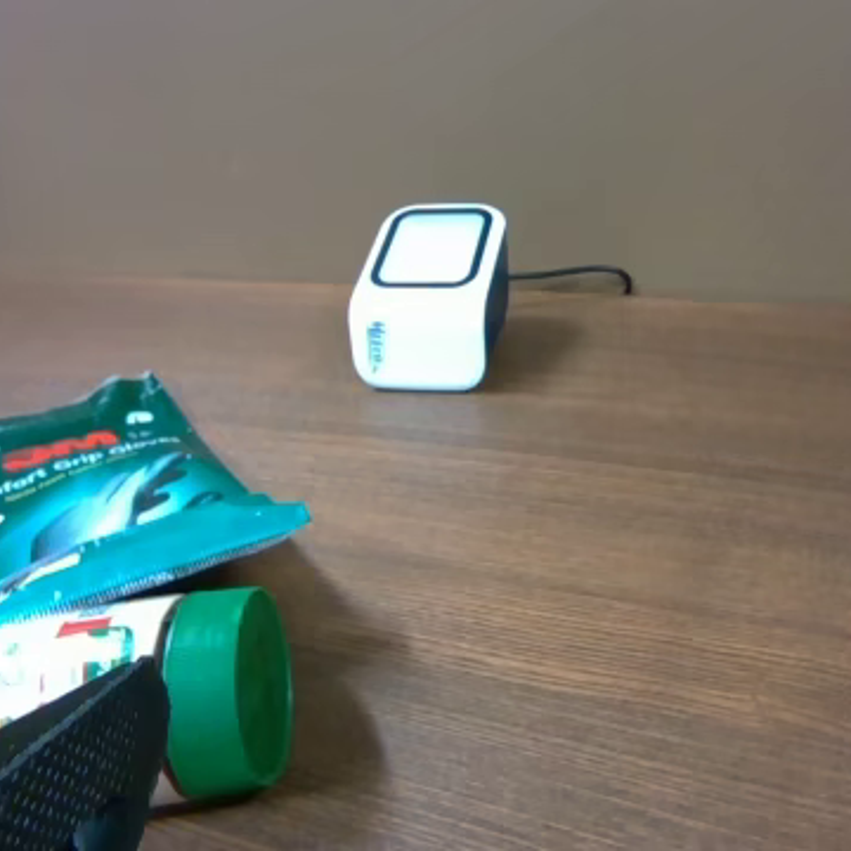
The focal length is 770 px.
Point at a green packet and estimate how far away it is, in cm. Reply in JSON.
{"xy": [93, 507], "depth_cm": 36.1}
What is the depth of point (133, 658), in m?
0.23
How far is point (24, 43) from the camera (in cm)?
63.0
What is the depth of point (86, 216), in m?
0.71
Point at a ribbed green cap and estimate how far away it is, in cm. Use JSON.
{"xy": [228, 651], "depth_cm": 23.8}
